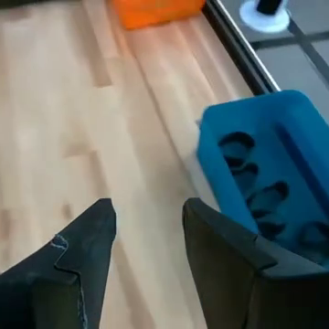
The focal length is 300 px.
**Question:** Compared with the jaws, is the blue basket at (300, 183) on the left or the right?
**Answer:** right

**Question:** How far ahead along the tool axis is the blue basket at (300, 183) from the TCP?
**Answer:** 216 millimeters

